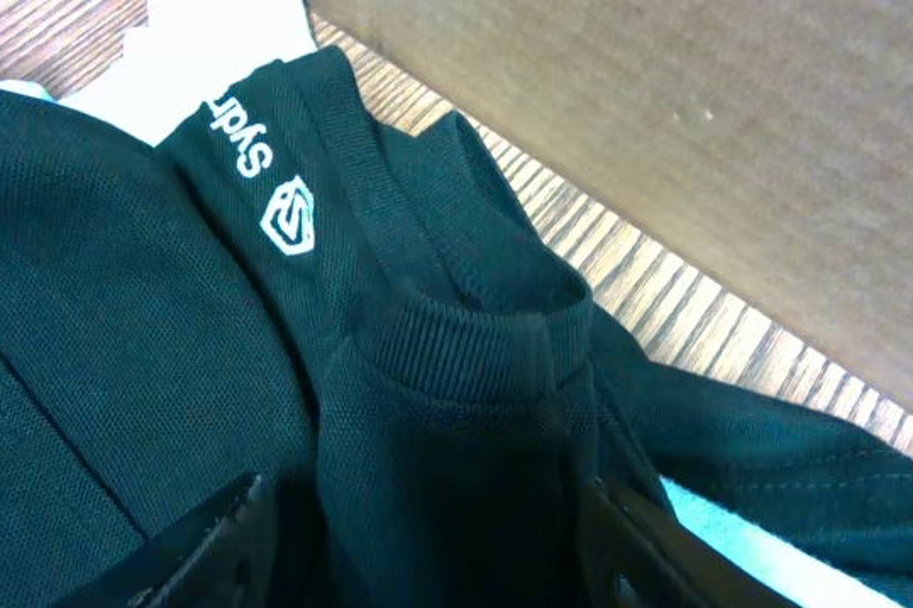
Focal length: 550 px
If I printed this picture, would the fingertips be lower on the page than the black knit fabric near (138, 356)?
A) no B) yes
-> B
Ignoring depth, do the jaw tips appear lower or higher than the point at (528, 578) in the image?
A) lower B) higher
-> B
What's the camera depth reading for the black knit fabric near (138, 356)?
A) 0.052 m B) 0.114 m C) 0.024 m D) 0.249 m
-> B
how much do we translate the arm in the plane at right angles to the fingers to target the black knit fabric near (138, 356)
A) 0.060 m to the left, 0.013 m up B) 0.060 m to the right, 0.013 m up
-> A
